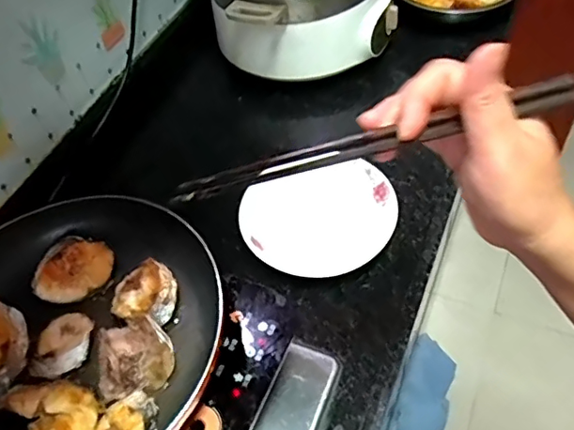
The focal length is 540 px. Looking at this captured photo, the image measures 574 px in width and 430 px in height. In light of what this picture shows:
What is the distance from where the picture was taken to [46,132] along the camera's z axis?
0.760m

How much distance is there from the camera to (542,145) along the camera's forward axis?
268 mm

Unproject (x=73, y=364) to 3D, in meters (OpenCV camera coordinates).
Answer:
(-0.189, 0.133, 0.479)

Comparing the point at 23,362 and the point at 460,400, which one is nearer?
the point at 23,362

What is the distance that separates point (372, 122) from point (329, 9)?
50.3 centimetres

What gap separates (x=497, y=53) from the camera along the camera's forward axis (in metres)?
0.252

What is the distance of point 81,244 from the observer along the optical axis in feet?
1.789

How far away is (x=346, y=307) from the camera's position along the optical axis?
0.629 metres

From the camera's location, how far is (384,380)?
1.877 ft

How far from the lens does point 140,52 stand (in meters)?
0.890

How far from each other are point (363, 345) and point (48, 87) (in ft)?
1.775

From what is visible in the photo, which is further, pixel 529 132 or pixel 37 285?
pixel 37 285

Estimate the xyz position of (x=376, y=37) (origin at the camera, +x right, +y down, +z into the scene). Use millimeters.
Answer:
(136, -272, 823)

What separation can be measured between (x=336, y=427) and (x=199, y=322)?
0.182m

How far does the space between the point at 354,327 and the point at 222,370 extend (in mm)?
186

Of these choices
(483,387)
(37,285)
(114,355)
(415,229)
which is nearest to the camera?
(114,355)

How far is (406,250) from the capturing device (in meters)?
0.668

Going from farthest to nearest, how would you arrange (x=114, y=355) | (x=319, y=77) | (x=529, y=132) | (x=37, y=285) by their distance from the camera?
(x=319, y=77)
(x=37, y=285)
(x=114, y=355)
(x=529, y=132)

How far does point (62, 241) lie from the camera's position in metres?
0.553

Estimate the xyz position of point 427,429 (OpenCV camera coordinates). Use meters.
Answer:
(0.329, 0.501, 1.259)

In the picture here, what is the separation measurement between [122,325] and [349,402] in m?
0.245

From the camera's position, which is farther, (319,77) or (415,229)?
(319,77)

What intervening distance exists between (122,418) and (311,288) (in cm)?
27.4
